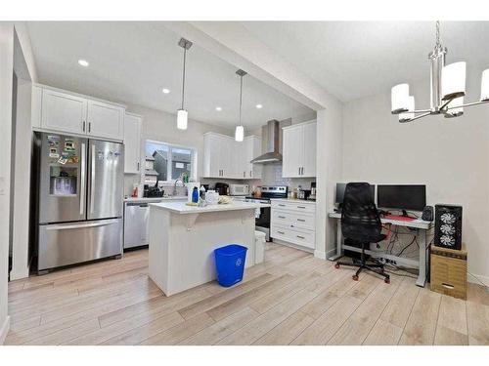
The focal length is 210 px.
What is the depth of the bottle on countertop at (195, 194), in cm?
239.2
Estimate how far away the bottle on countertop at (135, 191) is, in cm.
395.1
